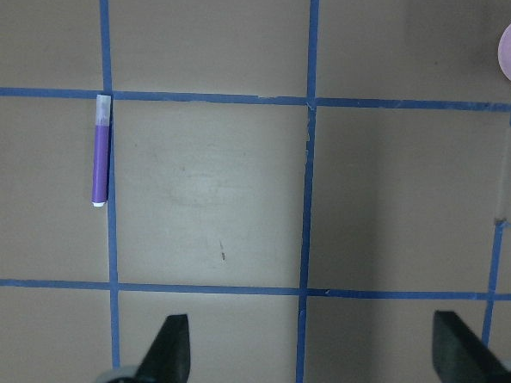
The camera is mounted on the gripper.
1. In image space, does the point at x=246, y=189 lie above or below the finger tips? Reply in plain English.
The point at x=246, y=189 appears above the finger tips in the image.
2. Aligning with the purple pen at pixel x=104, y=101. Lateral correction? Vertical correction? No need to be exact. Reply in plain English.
It needs 22 cm left and 11 cm up.
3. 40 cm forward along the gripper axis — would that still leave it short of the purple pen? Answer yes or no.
no
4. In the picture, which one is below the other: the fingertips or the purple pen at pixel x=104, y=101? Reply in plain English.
The fingertips appear below the purple pen at pixel x=104, y=101 in the picture.
